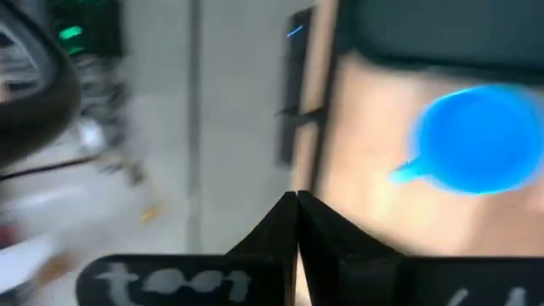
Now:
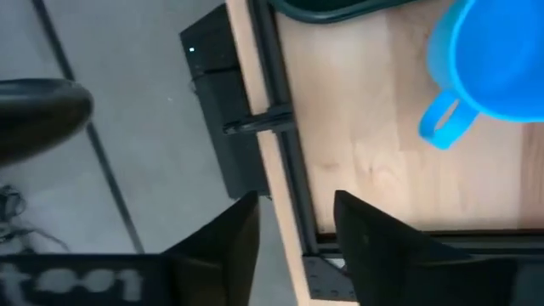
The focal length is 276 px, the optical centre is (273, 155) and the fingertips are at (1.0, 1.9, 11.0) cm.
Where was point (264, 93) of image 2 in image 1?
[316, 99]
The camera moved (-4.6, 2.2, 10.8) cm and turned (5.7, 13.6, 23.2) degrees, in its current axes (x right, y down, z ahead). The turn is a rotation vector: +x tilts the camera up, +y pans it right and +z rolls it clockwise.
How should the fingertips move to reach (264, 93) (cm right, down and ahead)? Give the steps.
In image 1: (316, 99)
Lens distortion: small
Without the rotation = (316, 99) rotated by (-5.7, -13.6, -23.2) degrees = (232, 127)
Shift in y = 127 - 93 = 34 px
Pixels from centre = 127 - 155 = -28 px
Depth = (focal length * move down - pixels from centre * move ahead) / shift = (276 * 2.2 - (-28) * 10.8) / 34 = (607.2 - (-302.4)) / 34 = 909.6 / 34 = 26.8 cm
Right of the camera = (x - centre x) * depth / focal length = (264 - 273) * 26.8 / 276 = -0.9 cm
Down from the camera = (y - centre y) * depth / focal length = (93 - 155) * 26.8 / 276 = -6.0 cm
Offset = (right, down, depth) - fingertips = (-0.9, -6.0, 26.8) - (1.0, 1.9, 11.0) = (-1.9, -7.9, 15.8) cm
Is that point where the fingertips would close? no
